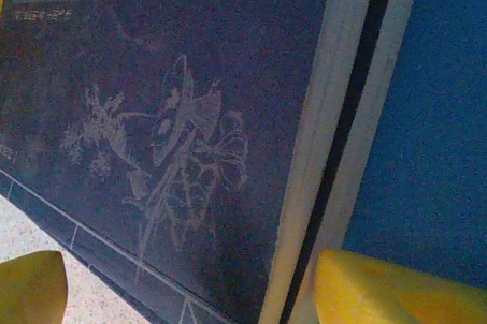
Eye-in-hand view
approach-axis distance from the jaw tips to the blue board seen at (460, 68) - 2.1 centimetres
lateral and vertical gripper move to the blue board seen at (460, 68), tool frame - 6.1 centimetres to the right and 4.0 centimetres up
